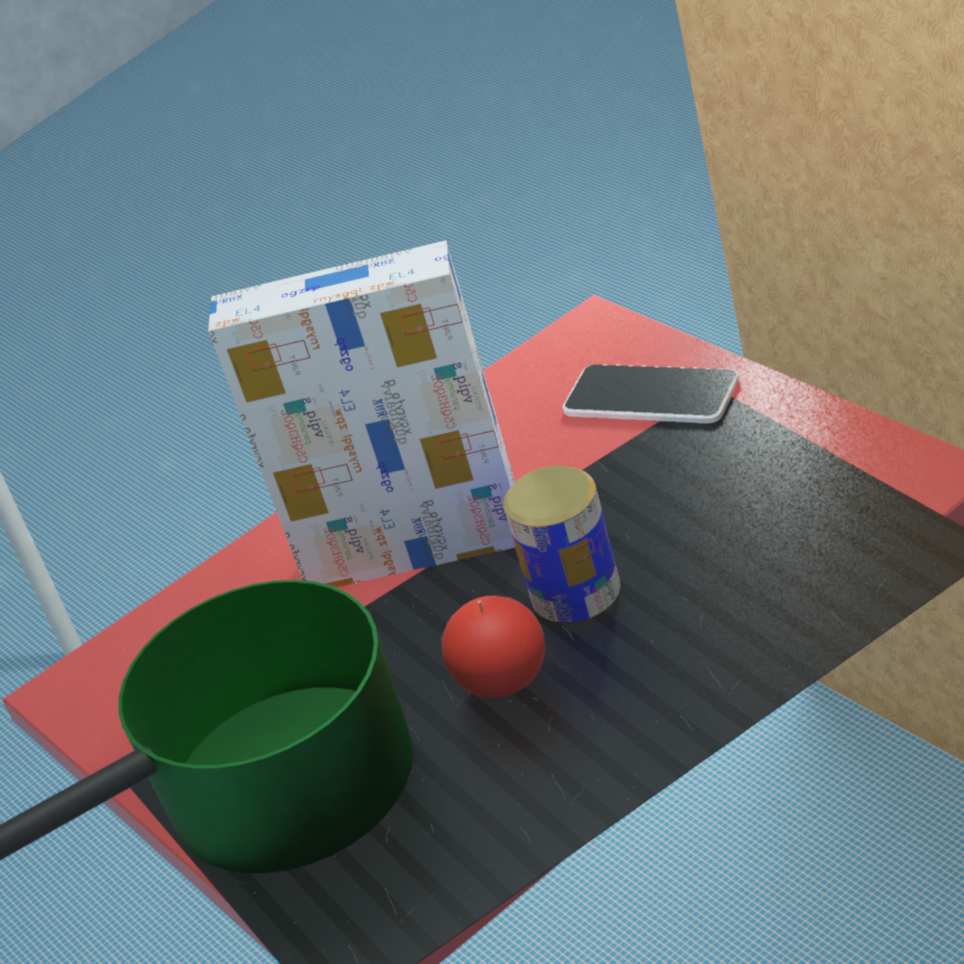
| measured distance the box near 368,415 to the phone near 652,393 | 0.3 m. |
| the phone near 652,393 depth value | 1.9 m. |
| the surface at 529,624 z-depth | 1.6 m. |
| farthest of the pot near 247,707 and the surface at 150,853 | The surface at 150,853. |
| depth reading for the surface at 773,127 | 2.0 m. |
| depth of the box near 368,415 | 1.6 m. |
